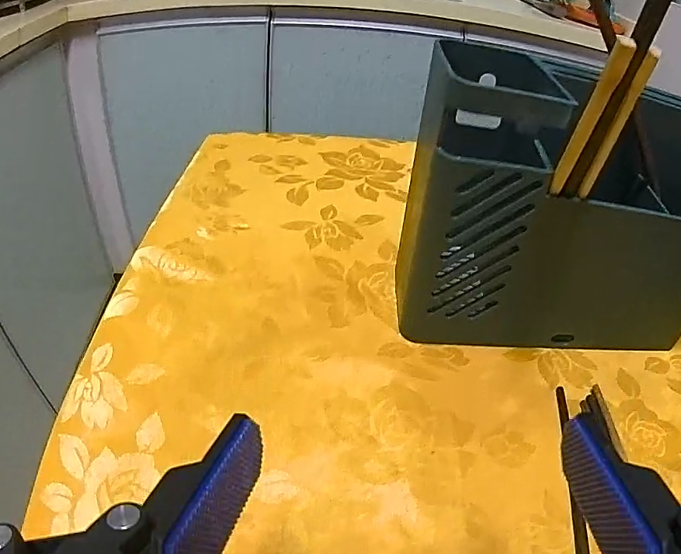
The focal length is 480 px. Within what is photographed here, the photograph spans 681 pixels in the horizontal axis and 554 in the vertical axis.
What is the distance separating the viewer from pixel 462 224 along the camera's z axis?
9.08 inches

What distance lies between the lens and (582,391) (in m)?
0.263

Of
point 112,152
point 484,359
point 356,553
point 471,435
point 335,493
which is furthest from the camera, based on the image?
point 112,152

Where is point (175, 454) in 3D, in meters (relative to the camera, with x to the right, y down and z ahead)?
(-0.087, 0.089, 0.225)

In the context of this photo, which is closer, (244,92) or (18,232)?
(18,232)

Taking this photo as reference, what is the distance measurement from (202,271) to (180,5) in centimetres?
70.8

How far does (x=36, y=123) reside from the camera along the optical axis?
0.764 m

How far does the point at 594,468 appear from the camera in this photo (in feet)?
0.288

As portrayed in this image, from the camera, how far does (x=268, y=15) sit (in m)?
0.797

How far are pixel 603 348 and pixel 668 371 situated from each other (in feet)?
0.180

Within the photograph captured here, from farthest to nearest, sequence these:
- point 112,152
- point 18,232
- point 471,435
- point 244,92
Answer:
point 112,152 > point 244,92 > point 18,232 > point 471,435

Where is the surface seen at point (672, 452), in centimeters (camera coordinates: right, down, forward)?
(20.0, 10.7, 22.5)

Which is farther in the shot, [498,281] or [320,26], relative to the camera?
[320,26]

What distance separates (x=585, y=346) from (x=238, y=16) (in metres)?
0.824

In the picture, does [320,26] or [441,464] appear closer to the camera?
[441,464]

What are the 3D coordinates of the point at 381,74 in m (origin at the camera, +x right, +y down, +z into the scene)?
(0.071, -0.393, 0.872)

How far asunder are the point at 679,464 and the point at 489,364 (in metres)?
0.140

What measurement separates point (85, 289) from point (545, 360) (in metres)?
1.093

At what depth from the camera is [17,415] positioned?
734 mm

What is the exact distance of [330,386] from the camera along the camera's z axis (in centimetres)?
26.3

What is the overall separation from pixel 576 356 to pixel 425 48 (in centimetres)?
73.4

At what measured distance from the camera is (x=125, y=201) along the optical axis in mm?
1069

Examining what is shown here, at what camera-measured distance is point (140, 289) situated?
31.5 centimetres
